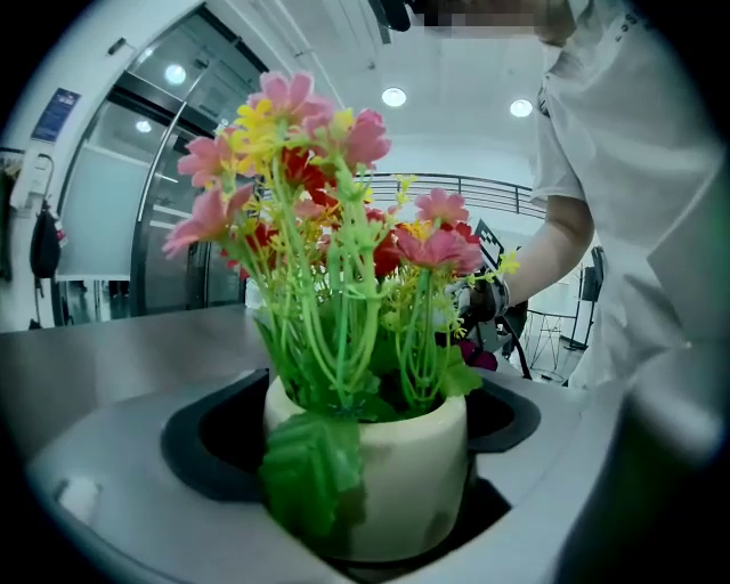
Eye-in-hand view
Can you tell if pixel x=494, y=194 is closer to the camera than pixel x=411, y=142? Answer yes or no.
yes
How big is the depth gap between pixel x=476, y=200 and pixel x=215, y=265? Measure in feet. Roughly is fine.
about 4 feet
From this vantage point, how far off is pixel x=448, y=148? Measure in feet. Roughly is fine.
about 11 feet
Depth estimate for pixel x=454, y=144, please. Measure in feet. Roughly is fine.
about 11 feet
